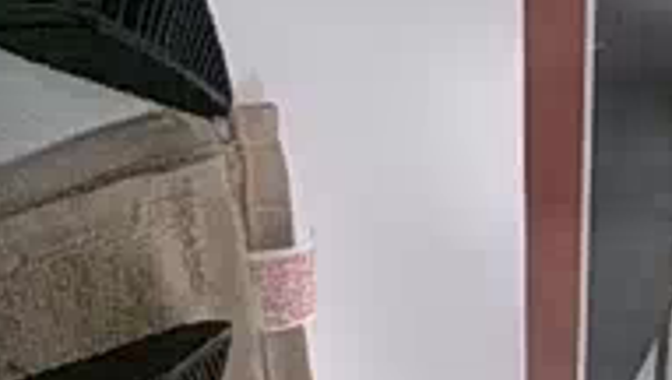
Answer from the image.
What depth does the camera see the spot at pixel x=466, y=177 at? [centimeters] 35.3 centimeters
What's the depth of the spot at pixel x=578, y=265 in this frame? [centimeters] 316.9 centimeters
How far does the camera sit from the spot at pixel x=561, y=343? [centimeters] 310.1 centimeters
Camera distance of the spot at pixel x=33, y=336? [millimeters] 180 millimeters
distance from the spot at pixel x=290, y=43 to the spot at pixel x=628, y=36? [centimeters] 342.4 centimeters
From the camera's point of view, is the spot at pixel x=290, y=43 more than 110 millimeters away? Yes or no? yes
